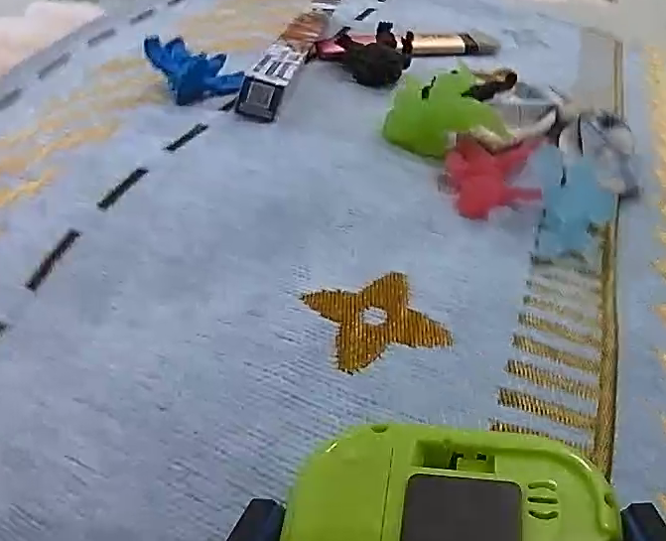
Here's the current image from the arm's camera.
quick q: the point at x=190, y=495 farther from cam than the point at x=534, y=178? Return a boolean.

false

In three-dimensional space, how far apart are the point at x=190, y=495 and the point at x=19, y=524?

about 4.2 centimeters

Which is farther out, the point at x=382, y=284 or the point at x=509, y=506?

the point at x=382, y=284

what depth is the point at x=19, y=524 at

about 11.5 centimeters

How far away does the point at x=219, y=453 sit from the point where this was shot?

about 13.3 centimeters

does the camera sit more than 9.9 centimeters from the point at x=237, y=158
Return a boolean.

true

